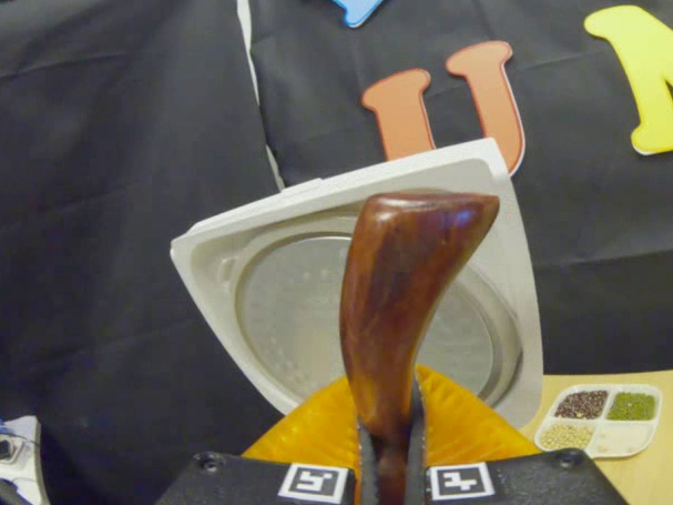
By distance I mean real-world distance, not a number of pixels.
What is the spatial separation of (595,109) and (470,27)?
28.1cm

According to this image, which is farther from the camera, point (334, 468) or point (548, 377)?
point (548, 377)

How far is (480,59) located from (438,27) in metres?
0.116

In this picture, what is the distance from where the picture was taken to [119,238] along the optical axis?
30.05 inches

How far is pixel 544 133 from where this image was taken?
0.468m

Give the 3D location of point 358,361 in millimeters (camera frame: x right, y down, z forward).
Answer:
(5, 33, 91)

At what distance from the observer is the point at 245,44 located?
27.50 inches

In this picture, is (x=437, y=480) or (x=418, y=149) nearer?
(x=437, y=480)

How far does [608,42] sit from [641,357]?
0.625 metres

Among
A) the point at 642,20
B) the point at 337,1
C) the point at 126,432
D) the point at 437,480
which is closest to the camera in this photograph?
the point at 437,480

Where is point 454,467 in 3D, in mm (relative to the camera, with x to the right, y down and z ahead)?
(25, 58, 66)

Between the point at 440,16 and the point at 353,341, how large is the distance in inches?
27.35

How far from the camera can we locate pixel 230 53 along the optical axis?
699 mm

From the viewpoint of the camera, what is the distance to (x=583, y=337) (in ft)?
1.582

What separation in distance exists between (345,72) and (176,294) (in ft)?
2.360

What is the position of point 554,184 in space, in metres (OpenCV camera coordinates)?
(0.342, -0.118, 0.475)

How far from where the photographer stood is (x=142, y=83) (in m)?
0.792

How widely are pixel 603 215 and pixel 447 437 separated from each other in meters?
0.530

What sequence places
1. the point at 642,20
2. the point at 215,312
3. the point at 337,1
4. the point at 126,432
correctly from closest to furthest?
1. the point at 215,312
2. the point at 642,20
3. the point at 337,1
4. the point at 126,432

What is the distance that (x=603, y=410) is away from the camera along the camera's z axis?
336 mm

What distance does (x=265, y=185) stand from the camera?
0.721m

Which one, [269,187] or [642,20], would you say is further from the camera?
[269,187]

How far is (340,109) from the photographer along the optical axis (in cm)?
64.4
